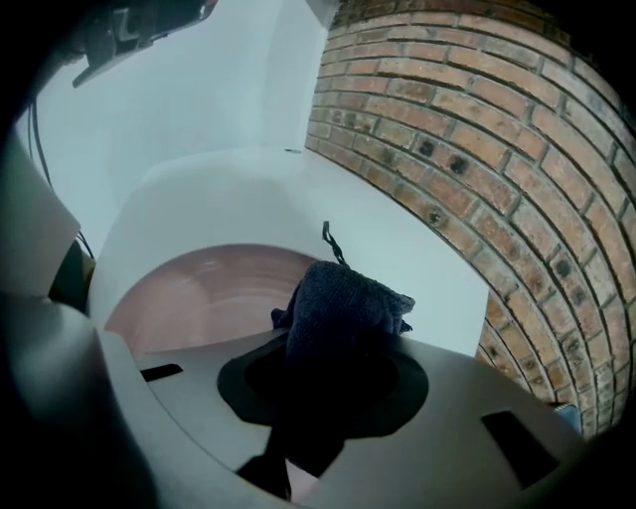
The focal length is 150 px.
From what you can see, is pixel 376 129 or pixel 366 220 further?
pixel 376 129

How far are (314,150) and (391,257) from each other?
56.2 cm

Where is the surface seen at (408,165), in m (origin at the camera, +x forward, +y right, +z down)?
(0.298, 0.206, -0.207)

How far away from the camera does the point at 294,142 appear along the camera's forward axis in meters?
0.551

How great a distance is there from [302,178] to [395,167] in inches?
9.16

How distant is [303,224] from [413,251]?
186 millimetres

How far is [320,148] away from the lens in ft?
1.701

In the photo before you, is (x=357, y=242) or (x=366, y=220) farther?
(x=366, y=220)

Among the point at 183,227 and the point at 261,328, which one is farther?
the point at 183,227

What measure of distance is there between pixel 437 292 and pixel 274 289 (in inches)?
8.38

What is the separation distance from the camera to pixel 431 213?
292mm

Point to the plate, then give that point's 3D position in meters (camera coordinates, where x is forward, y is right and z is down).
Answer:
(198, 293), at (0.107, -0.107, 0.036)

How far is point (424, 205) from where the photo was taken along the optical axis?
30.0 cm

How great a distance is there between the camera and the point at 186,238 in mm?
155

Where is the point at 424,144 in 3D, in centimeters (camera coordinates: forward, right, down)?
(24.9, 22.6, -23.8)

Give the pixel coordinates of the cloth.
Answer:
[342,304]

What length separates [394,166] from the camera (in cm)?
32.8

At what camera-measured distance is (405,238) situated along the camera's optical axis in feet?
0.823

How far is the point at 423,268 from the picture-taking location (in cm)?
20.5
